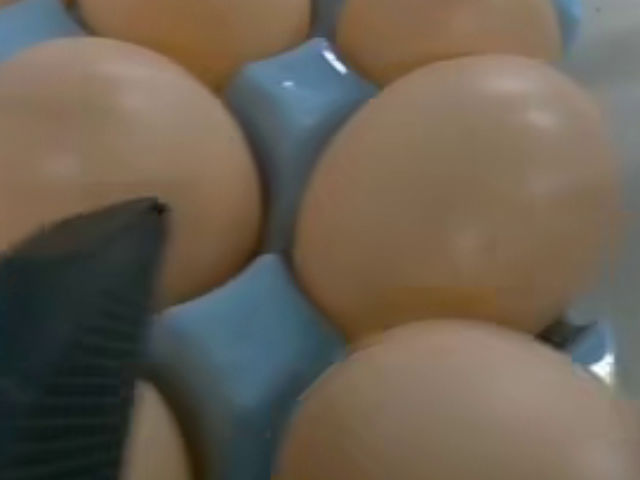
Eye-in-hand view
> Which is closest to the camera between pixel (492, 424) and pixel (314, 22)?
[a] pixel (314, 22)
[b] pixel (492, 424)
b
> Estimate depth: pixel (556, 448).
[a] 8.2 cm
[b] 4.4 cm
a
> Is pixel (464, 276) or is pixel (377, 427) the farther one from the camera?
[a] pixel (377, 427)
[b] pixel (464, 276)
b
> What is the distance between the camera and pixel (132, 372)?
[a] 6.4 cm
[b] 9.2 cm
b
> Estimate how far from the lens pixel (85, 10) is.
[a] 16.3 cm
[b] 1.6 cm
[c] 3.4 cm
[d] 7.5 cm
a
